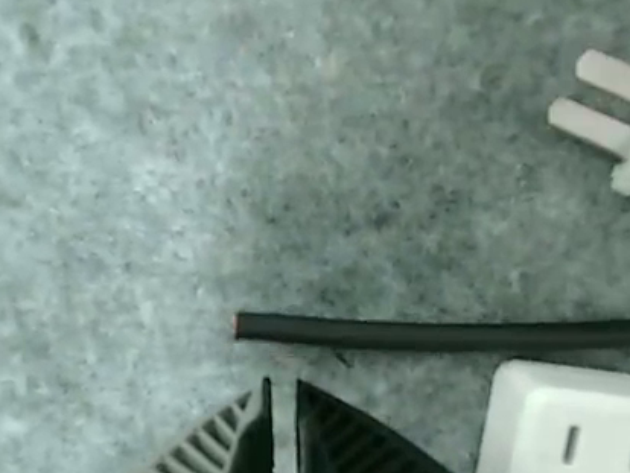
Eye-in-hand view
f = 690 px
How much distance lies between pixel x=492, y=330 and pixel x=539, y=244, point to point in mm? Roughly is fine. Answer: The distance is about 18 millimeters.
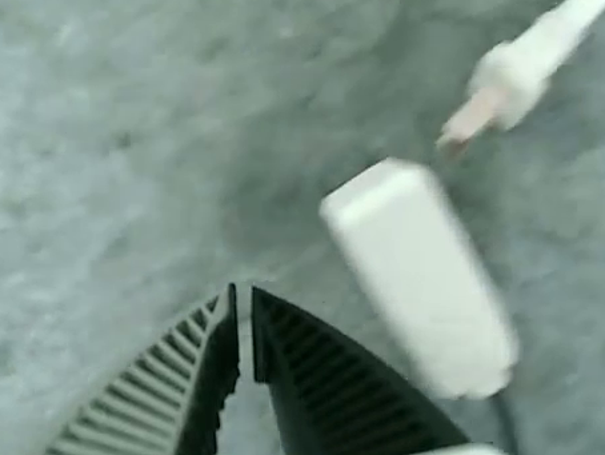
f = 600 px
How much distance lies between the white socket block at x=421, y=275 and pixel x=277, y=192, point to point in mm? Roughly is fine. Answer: The distance is about 41 millimeters.
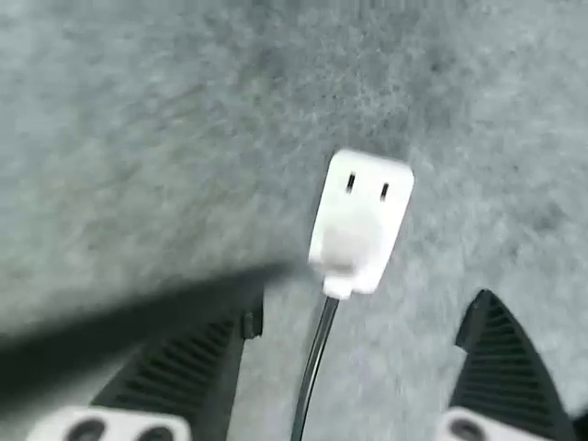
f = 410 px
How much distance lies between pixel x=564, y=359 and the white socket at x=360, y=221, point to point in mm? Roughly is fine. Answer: The distance is about 132 millimeters.
